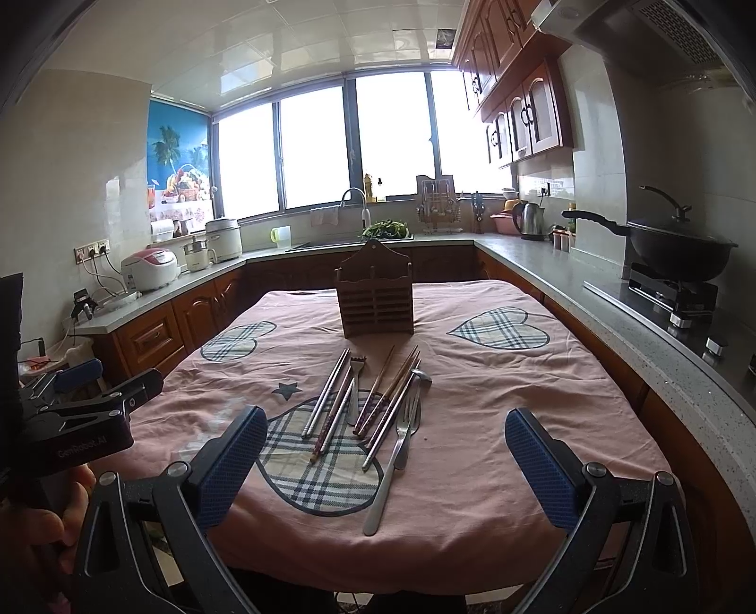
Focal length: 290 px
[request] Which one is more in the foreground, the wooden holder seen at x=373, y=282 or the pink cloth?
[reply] The pink cloth
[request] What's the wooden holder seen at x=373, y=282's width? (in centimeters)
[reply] About 14.2 cm
